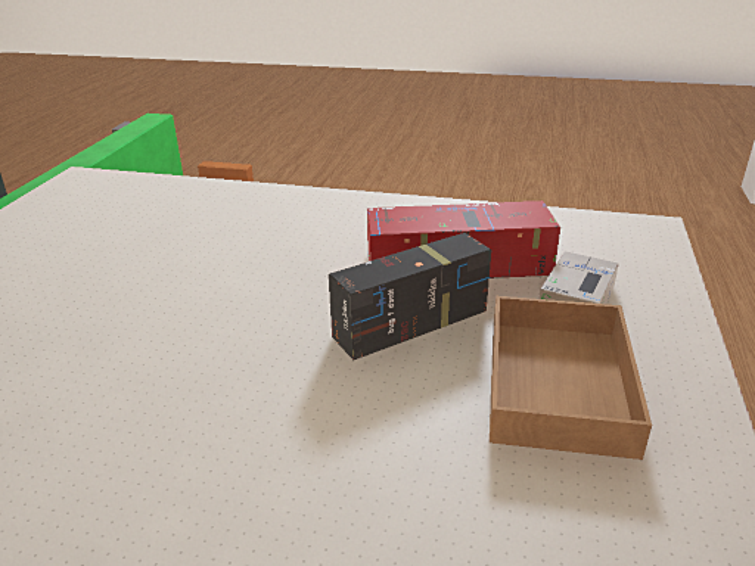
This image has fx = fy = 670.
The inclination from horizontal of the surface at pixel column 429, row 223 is 0°.
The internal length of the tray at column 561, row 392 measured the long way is 5 inches.
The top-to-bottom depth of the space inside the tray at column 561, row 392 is 1 inch.
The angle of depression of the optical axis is 31°.
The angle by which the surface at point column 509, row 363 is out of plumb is 90°.
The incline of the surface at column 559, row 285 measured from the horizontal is 1°.
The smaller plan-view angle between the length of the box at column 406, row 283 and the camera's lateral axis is 30°.
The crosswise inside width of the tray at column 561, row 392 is 4 inches.
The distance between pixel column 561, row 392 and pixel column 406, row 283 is 6 inches.
